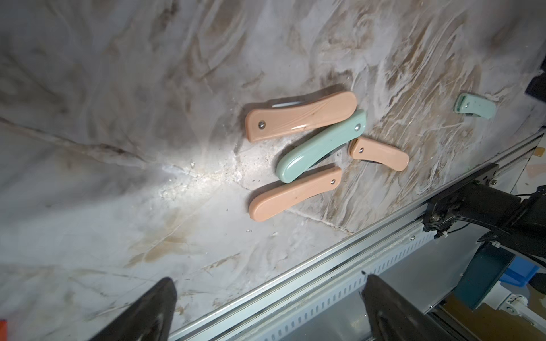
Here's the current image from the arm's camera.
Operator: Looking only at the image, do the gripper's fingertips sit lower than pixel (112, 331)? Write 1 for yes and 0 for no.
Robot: 0
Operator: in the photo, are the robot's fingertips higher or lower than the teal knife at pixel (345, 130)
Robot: lower
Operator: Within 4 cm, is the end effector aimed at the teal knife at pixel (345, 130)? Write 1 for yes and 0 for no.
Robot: 0
